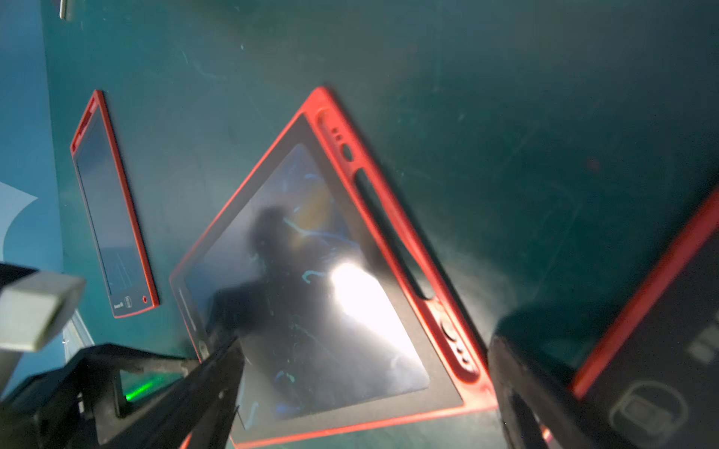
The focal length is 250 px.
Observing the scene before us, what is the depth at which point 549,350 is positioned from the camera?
0.281 ft

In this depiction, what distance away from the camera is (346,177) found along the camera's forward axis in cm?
11.9

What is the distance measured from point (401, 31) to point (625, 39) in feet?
0.218

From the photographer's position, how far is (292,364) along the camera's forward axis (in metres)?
0.158

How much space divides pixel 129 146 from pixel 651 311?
364 mm

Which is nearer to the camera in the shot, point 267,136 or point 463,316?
point 463,316

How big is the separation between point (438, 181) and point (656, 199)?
59mm

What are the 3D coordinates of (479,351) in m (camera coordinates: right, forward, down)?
(0.047, 0.098, 0.051)

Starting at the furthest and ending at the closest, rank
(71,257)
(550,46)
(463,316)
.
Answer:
(71,257) → (463,316) → (550,46)

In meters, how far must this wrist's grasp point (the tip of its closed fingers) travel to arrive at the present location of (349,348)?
0.042

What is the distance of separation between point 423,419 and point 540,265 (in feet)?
0.274

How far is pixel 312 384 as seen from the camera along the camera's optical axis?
151 millimetres

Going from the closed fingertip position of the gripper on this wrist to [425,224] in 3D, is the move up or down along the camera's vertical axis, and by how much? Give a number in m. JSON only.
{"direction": "up", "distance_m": 0.046}

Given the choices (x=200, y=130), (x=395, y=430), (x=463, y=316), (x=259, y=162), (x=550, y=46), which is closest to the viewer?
(x=550, y=46)

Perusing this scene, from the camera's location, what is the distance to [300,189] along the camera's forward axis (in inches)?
5.34

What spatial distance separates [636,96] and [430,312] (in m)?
0.090

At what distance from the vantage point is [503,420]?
0.292 ft

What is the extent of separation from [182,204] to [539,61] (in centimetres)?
24.1

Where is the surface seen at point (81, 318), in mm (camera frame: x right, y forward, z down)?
(-497, 450, 179)

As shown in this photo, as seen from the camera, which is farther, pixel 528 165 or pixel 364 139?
pixel 364 139

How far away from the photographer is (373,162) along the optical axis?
111 mm

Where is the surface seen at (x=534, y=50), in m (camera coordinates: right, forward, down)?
(0.054, 0.077, -0.046)

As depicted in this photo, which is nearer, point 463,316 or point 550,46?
point 550,46

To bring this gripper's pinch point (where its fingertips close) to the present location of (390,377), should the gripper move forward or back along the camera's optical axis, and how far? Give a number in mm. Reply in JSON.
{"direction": "forward", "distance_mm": 26}

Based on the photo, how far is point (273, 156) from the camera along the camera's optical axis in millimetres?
143

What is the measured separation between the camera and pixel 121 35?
22.6 cm

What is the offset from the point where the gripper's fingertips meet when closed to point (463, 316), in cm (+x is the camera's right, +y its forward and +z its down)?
(3.6, 0.5, -1.3)
